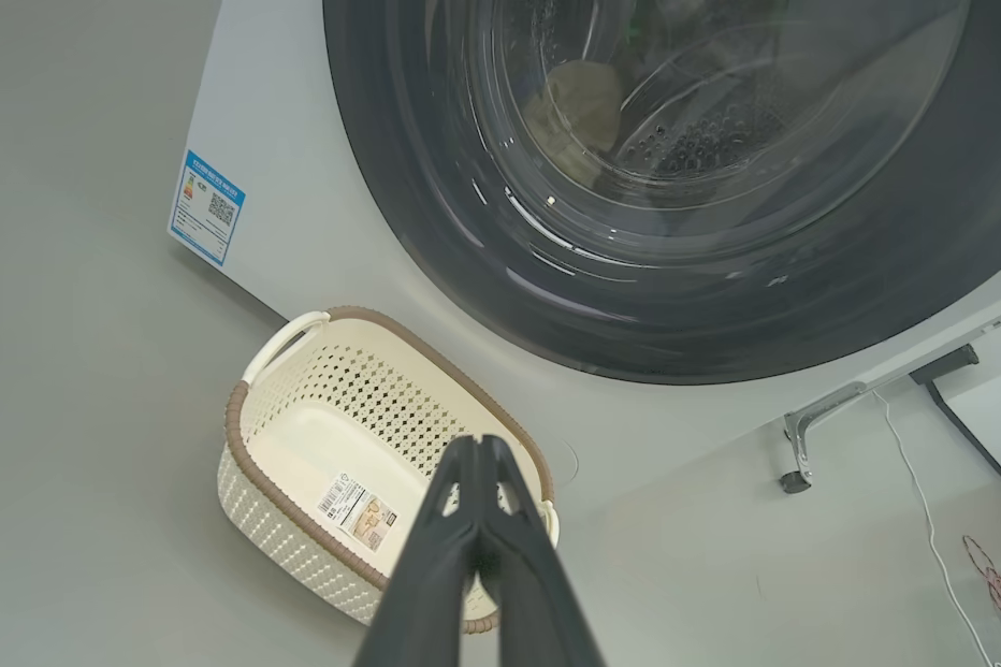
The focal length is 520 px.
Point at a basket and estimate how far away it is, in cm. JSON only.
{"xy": [292, 430], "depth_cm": 56.5}
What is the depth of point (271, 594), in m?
0.472
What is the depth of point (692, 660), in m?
0.725
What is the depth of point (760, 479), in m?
1.142
